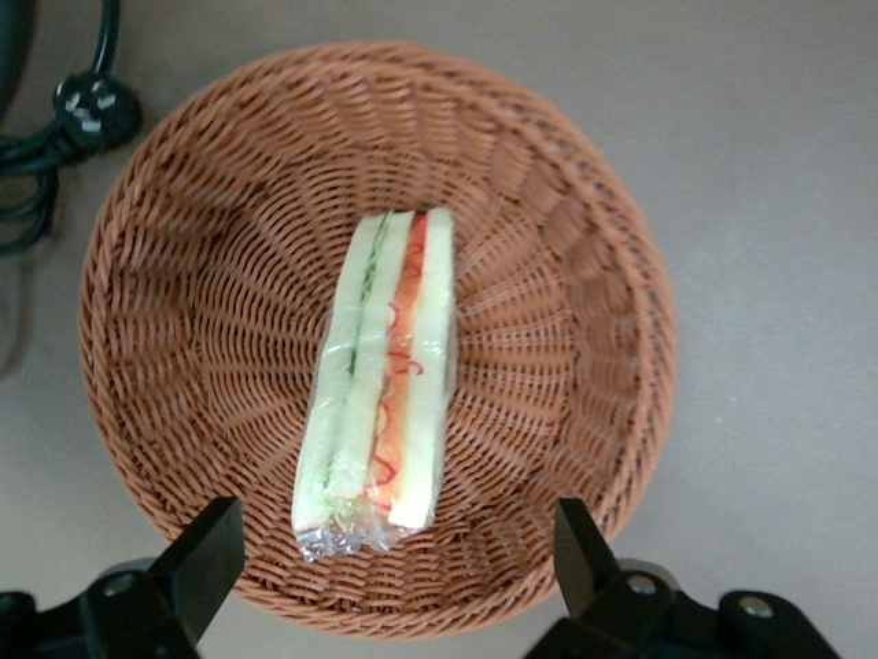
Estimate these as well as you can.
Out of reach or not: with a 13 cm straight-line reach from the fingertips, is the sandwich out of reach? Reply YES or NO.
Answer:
NO
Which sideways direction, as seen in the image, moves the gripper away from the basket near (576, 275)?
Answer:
left
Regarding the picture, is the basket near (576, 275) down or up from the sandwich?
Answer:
up
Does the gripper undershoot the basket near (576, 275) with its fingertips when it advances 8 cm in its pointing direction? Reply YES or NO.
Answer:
YES
